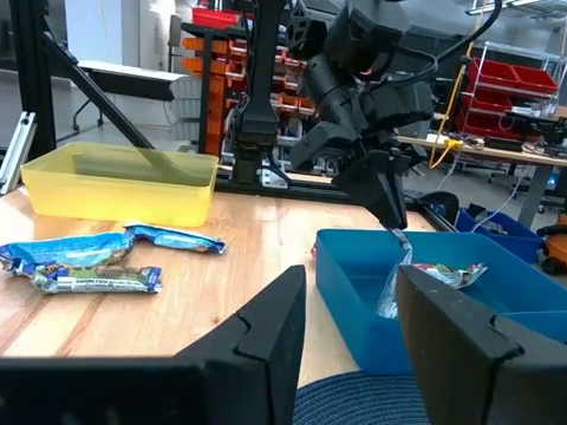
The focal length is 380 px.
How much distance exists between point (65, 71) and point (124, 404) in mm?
788

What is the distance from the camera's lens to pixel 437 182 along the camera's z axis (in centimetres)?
355.7

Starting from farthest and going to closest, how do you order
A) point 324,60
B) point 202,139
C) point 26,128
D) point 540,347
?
point 202,139 → point 26,128 → point 324,60 → point 540,347

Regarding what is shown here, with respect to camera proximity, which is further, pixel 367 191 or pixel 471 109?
pixel 471 109

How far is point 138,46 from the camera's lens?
481.4 centimetres

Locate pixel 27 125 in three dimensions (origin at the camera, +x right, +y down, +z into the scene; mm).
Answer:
(-434, -148, 687)

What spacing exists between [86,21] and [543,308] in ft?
17.649

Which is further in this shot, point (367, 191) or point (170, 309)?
point (170, 309)

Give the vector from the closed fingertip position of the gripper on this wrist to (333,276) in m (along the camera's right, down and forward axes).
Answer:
(0.034, 0.050, 0.297)

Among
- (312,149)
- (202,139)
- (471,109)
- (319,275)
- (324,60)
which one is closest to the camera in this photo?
(312,149)

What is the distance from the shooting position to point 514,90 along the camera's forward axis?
313.0cm

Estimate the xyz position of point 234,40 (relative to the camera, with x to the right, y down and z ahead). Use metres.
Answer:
(-0.308, -1.098, 2.474)

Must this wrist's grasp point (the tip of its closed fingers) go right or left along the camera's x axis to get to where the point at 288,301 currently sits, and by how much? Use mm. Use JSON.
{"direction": "left", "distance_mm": 19}

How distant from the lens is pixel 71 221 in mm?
568

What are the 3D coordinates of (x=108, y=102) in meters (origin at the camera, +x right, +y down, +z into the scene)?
(-0.312, -0.198, 0.711)

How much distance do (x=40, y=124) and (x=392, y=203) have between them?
0.649 meters

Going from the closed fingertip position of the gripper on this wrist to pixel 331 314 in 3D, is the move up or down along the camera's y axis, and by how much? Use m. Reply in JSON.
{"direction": "down", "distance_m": 0.094}

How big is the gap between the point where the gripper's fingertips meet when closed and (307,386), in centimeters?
24.6

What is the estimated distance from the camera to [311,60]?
1.328 feet

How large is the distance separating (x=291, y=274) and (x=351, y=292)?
272mm

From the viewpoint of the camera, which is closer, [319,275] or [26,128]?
[319,275]

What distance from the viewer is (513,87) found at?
312.5 centimetres

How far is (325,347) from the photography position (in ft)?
1.210

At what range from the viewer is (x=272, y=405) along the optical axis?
0.064 meters

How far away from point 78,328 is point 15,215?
0.960 ft

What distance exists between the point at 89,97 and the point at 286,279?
28.80 inches

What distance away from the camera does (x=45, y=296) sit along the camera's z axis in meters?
0.403
